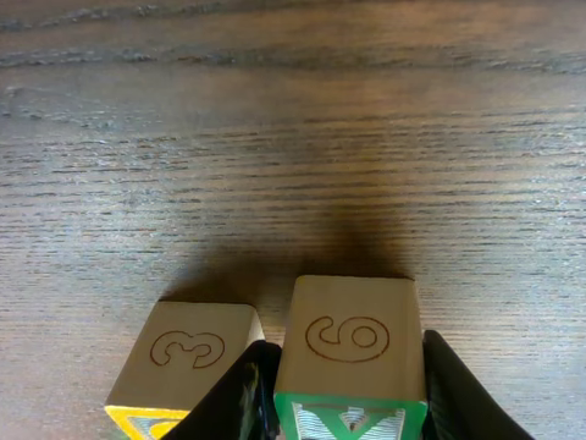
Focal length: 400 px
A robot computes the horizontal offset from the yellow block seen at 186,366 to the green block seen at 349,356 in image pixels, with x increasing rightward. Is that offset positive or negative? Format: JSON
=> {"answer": "positive"}
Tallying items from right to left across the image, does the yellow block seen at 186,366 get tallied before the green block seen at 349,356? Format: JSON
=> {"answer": "no"}
